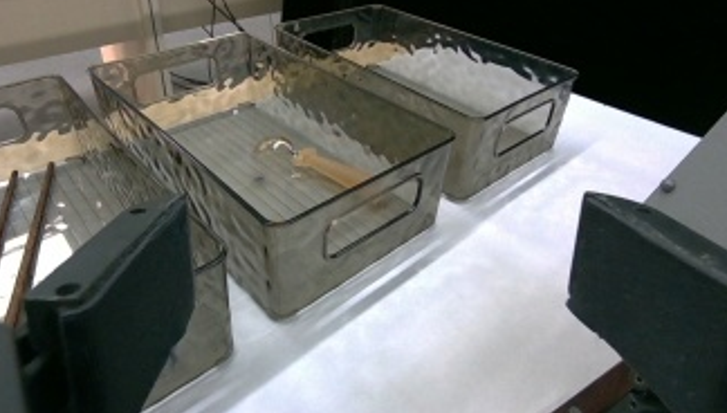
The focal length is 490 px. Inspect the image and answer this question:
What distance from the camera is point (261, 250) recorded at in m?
0.260

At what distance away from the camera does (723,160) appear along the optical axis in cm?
14.7

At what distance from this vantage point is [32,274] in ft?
0.972

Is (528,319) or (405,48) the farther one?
(405,48)

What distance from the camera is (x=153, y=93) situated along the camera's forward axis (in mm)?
429

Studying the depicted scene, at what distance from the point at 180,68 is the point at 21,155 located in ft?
0.489

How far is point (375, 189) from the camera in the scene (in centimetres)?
28.4

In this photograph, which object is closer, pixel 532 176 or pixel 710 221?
pixel 710 221

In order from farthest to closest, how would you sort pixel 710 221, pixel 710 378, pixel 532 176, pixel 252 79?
pixel 252 79, pixel 532 176, pixel 710 221, pixel 710 378

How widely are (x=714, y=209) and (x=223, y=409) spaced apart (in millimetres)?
224

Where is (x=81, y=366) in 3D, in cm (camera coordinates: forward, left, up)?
(6.3, 3.7, -2.1)

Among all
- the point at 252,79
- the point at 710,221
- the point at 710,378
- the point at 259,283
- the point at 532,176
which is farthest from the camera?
the point at 252,79

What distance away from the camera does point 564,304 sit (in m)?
0.317

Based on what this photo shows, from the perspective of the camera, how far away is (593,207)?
9.1cm

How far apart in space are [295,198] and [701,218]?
0.279 m

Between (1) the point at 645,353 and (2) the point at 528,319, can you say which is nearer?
(1) the point at 645,353

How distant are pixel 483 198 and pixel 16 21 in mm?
1402

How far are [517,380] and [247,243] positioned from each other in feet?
0.541

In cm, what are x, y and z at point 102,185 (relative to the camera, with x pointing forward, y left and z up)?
(37.3, 20.6, 1.7)

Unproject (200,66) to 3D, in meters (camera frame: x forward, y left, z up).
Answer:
(0.448, 0.154, 0.133)

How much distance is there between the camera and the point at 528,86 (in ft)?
1.550

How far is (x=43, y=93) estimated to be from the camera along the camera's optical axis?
0.360 meters

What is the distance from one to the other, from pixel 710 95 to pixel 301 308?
0.744 meters
